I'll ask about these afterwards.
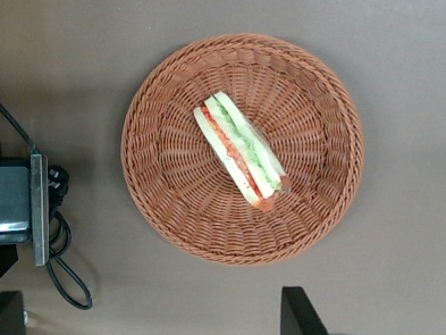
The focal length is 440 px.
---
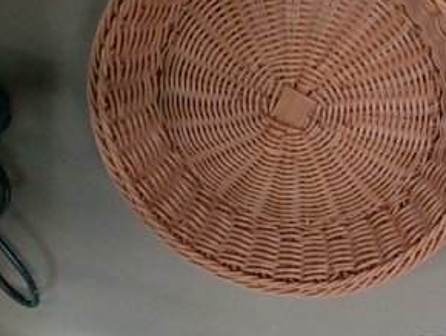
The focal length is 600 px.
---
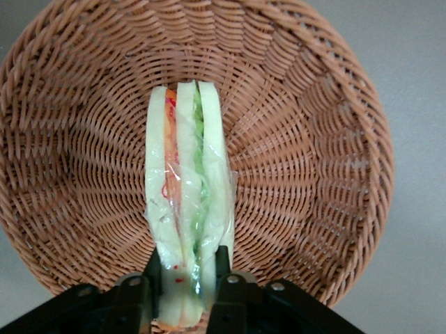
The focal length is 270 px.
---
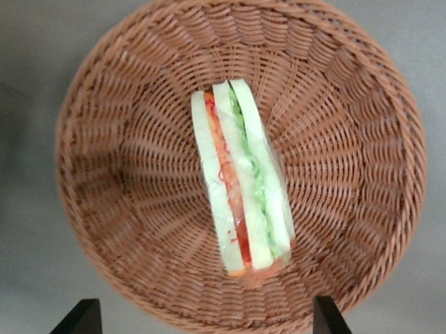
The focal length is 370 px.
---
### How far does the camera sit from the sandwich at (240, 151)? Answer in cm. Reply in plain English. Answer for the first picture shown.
The sandwich at (240, 151) sits about 48.7cm away.

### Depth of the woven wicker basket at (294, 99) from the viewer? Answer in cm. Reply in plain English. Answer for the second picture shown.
I'd say 44.5cm.

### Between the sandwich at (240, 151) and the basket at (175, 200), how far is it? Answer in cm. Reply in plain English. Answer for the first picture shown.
Close to 14.8cm.

